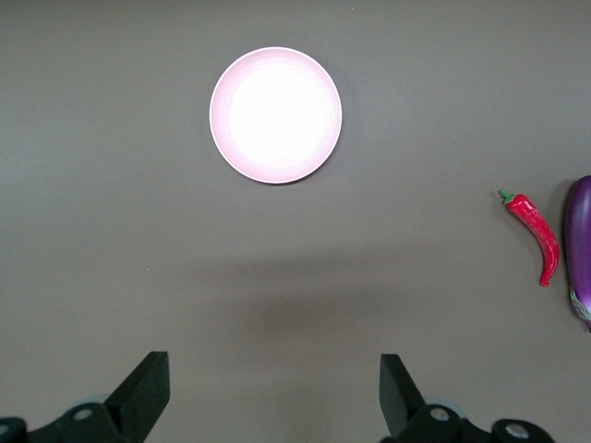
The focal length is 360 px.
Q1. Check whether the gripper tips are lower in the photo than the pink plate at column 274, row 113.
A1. yes

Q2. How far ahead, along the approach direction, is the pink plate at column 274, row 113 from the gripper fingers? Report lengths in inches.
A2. around 15.6 inches

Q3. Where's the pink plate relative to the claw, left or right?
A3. left

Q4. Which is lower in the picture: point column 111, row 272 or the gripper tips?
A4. the gripper tips

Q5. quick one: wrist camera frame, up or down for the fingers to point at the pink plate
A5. up

